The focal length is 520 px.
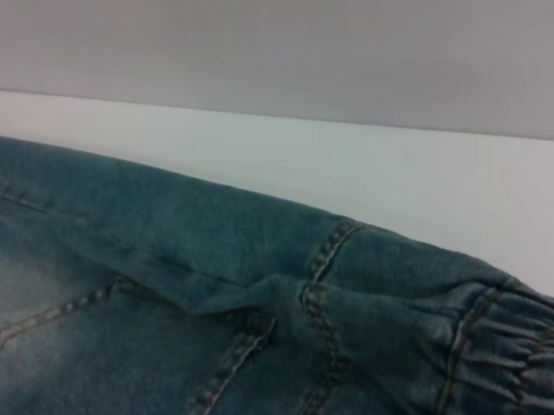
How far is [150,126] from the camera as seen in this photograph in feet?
1.295

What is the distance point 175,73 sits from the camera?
362 mm

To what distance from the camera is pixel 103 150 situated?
392 millimetres

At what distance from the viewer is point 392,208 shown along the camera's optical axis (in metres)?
0.294

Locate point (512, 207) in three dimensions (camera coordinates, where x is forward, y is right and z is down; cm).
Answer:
(27.6, 11.9, -0.1)

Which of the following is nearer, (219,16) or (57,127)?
(219,16)

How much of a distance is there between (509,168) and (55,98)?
0.363 metres

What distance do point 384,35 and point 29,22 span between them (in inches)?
10.46

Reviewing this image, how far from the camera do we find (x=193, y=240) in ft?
0.940

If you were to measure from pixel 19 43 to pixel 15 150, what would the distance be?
0.095 meters

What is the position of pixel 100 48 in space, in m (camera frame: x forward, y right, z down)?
(0.372, -0.128, -0.113)

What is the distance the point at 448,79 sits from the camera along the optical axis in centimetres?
27.9

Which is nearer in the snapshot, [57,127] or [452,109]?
[452,109]

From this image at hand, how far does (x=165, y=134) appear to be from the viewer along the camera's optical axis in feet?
1.261

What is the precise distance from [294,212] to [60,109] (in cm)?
26.7

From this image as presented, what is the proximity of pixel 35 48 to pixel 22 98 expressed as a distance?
0.070 m

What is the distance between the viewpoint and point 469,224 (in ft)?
0.904

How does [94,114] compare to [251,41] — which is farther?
[94,114]

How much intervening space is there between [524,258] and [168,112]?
0.267 metres

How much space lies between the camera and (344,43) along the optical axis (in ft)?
0.928

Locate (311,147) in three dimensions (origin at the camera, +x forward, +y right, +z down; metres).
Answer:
(0.338, 0.018, -0.040)
